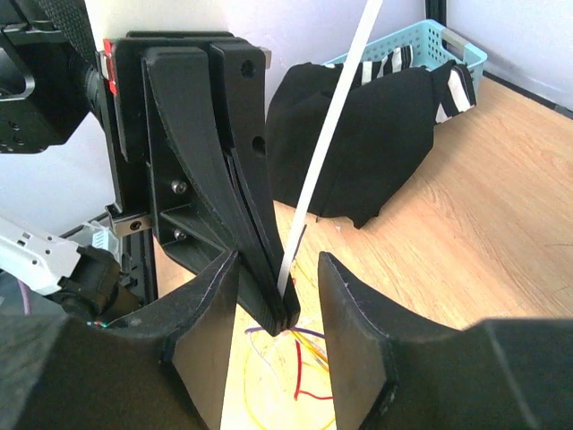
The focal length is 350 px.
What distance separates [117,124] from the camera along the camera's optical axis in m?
0.149

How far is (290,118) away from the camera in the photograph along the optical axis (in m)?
0.577

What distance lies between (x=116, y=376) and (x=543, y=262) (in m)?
0.489

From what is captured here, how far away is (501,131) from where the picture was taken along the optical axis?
0.560 m

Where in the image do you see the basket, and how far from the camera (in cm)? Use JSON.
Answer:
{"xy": [430, 40], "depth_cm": 70.2}

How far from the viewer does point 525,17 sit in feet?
1.849

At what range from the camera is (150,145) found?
5.91 inches

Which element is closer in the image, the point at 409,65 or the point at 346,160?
the point at 346,160

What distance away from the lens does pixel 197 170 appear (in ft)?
0.472

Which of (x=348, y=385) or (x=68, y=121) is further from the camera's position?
(x=68, y=121)

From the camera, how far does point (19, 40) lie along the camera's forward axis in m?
0.192

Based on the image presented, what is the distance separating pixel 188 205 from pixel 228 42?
7.8 centimetres

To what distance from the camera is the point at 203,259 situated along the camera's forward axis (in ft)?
0.578

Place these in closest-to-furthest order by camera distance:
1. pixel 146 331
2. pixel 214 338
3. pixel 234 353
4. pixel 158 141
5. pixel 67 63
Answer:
pixel 146 331 < pixel 214 338 < pixel 158 141 < pixel 67 63 < pixel 234 353

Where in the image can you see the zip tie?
[331, 134]

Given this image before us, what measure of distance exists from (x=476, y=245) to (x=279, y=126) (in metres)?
0.351

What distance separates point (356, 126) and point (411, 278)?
246mm

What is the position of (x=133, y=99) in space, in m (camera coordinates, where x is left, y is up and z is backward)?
(0.062, 0.047, -0.141)

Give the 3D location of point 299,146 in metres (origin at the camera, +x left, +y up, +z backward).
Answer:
(-0.018, 0.118, -0.588)
